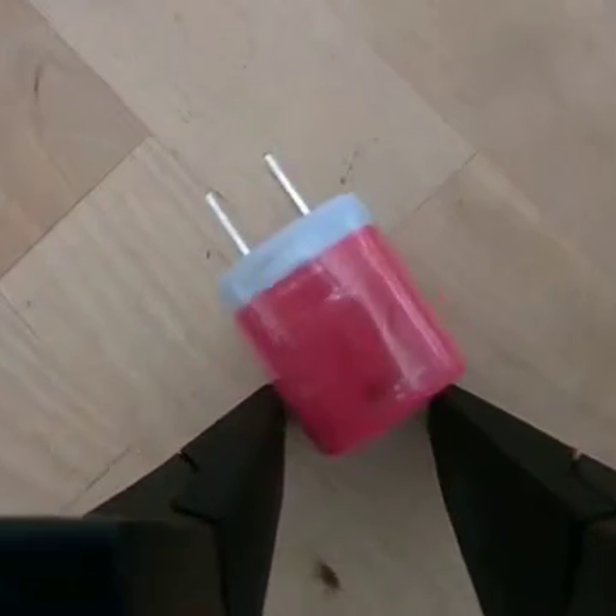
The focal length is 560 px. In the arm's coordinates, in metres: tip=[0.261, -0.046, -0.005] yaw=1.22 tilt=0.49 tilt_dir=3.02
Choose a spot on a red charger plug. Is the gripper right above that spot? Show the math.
Red charger plug: at (343, 343)
Going straight down, the gripper lands at: (359, 404)
Error right in the picture ≈ -0.002 m
Error up in the picture ≈ 0.011 m
Picture right, in the arm's axes = (cos(yaw), sin(yaw)) = (cos(1.22), sin(1.22)) = (0.344, 0.939)
Picture up, in the arm's axes = (-sin(yaw), cos(yaw)) = (-0.939, 0.344)
Move = error right × picture right + error up × picture up = -0.002 × (0.344, 0.939) + 0.011 × (-0.939, 0.344) = (-0.011, 0.002) m
Target = tip + move = (0.261, -0.046) + (-0.011, 0.002) = (0.250, -0.044) m
Distance to move = √((-0.011)² + 0.002²) = 0.011 m
Lined up (within 0.02 m)? 0.011 < 0.02, so yes
